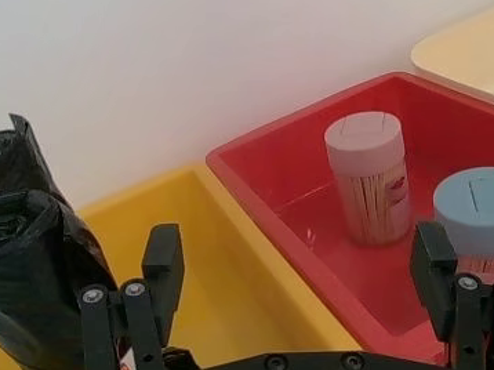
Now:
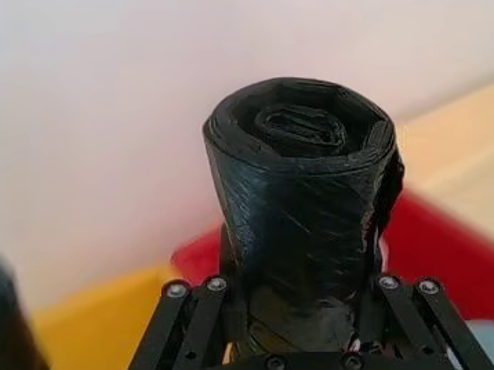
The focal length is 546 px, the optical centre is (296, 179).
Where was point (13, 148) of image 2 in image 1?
[54, 110]
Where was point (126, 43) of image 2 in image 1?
[138, 11]
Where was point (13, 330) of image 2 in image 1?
moved
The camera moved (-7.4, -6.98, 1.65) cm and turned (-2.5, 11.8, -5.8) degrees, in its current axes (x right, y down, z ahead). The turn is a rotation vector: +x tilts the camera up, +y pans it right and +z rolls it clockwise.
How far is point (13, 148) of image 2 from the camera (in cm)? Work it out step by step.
Same point in image 1: (54, 110)
Lens distortion: small
Without the rotation = (54, 110) rotated by (2.5, -11.8, 5.8) degrees = (-88, 42)
Disparity in y = 42 - 148 = -106 px
Pixels from centre = 42 - 179 = -137 px
Depth = (focal length · move down - pixels from centre · move ahead) / disparity = (546 · (-6.98) - (-137) · 1.65) / (-106) = (-3811.08 - (-226.05)) / (-106) = -3585.03 / (-106) = 33.8 cm
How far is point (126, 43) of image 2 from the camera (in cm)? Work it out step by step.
Same point in image 1: (138, 11)
Lens distortion: small
Without the rotation = (138, 11) rotated by (2.5, -11.8, 5.8) degrees = (25, -54)
Disparity in x = 25 - 126 = -101 px
Pixels from centre = 25 - 296 = -271 px
Depth = (focal length · move right - pixels from centre · move ahead) / disparity = (546 · (-7.4) - (-271) · 1.65) / (-101) = (-4040.4 - (-447.15)) / (-101) = -3593.25 / (-101) = 35.6 cm
